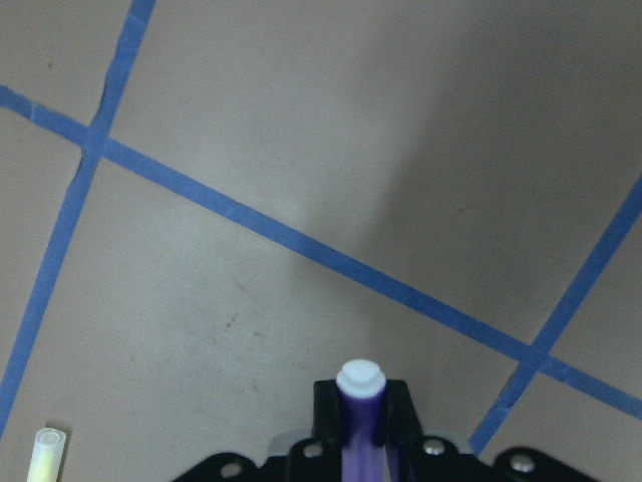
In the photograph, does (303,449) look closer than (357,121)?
Yes

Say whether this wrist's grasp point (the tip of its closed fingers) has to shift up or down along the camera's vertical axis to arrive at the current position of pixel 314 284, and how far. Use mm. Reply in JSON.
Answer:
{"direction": "up", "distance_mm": 36}

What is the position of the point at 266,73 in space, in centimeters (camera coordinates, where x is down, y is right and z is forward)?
(-7.7, -2.6, 21.3)

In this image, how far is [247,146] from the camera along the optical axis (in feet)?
0.726

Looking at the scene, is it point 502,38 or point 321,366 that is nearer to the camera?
point 502,38

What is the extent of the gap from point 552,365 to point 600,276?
0.051 meters

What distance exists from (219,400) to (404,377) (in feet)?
0.330

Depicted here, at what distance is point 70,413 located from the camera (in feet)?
0.850

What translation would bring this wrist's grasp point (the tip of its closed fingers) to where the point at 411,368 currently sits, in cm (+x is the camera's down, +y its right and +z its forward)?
(0.8, 3.4, 8.3)

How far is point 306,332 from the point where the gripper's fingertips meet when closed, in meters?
0.084

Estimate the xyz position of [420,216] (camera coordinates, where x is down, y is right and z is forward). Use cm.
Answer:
(-1.3, 4.7, 22.5)

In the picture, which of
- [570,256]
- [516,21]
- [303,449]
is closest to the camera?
[303,449]

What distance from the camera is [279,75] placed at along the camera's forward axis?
0.699ft

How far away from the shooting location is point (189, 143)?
0.729ft

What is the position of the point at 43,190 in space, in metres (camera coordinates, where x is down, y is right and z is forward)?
(-0.026, -0.139, 0.231)

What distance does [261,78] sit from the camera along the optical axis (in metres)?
0.214

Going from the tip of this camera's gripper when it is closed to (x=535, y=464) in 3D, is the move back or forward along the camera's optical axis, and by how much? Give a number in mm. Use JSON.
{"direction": "back", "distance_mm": 57}

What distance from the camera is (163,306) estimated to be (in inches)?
9.52

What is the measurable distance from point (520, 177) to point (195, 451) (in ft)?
0.738

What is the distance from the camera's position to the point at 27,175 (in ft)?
0.752

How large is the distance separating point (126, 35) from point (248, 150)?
7.5cm

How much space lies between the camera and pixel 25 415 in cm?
26.1

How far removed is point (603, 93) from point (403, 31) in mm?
94

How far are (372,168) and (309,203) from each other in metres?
0.035

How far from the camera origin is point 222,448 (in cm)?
25.9

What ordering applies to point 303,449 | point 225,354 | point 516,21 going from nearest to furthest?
point 303,449
point 516,21
point 225,354
